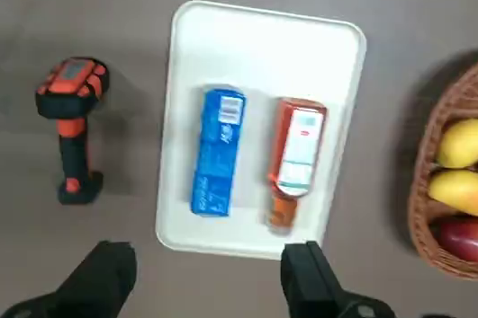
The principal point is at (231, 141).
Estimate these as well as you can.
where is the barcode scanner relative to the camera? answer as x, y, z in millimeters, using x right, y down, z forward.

(-186, -67, 415)

